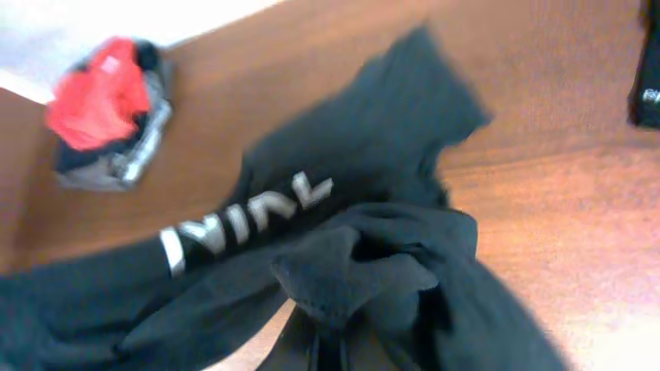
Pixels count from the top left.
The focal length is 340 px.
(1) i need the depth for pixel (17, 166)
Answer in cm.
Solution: Approximately 85.6 cm.
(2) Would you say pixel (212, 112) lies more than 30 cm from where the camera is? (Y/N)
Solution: Y
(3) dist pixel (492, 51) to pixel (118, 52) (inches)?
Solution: Somewhere around 25.9 in.
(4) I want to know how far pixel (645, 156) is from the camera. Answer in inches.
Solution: It's about 13.6 in away.
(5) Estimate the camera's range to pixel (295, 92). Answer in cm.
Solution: 57.1 cm, roughly.
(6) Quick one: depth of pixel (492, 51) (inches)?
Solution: About 17.4 in from the camera.
